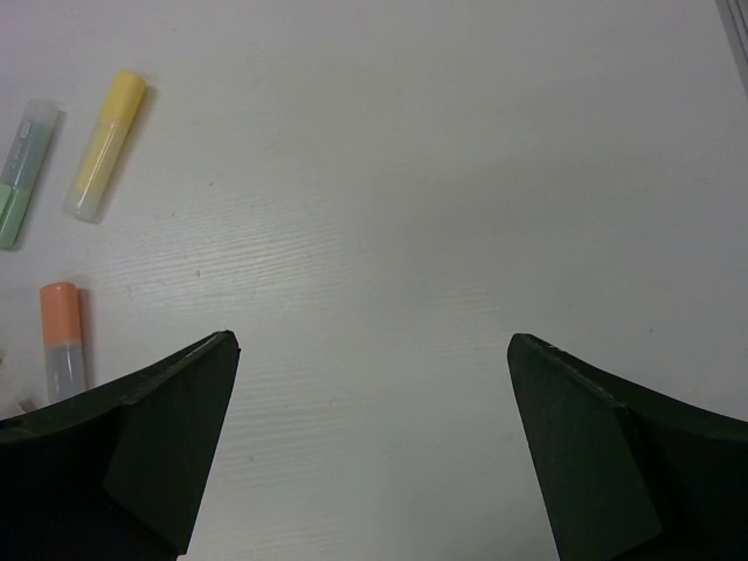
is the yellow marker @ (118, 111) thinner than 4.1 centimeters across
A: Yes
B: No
A
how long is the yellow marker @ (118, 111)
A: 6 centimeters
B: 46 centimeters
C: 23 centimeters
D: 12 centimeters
D
